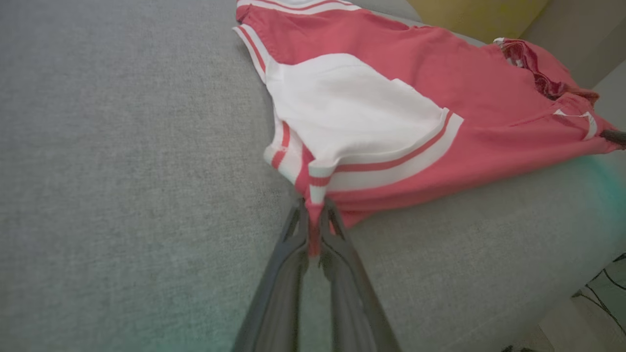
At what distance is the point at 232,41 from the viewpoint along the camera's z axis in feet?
0.63

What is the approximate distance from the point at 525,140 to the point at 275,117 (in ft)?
0.72

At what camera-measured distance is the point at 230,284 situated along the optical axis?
101mm

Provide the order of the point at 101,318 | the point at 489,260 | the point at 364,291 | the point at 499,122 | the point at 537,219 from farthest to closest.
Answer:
the point at 499,122
the point at 537,219
the point at 489,260
the point at 101,318
the point at 364,291

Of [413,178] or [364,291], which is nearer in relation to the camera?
[364,291]

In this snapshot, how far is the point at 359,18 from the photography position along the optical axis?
0.26m

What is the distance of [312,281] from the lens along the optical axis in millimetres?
112

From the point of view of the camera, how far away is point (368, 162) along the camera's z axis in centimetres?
11.7

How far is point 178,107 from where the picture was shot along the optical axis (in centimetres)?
13.9

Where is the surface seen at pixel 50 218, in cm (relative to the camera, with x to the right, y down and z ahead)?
(-10.8, 1.3, 9.3)

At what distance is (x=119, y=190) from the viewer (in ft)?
0.35

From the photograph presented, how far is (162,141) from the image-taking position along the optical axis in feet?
0.41

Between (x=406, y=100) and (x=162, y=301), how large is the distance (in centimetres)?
17.7

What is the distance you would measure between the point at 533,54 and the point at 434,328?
451 millimetres

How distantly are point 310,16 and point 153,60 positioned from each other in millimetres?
152

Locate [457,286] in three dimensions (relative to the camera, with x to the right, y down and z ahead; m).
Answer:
(0.083, 0.058, 0.136)

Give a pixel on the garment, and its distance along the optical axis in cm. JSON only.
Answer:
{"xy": [391, 121], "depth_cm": 15.1}

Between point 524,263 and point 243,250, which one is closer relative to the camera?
point 243,250
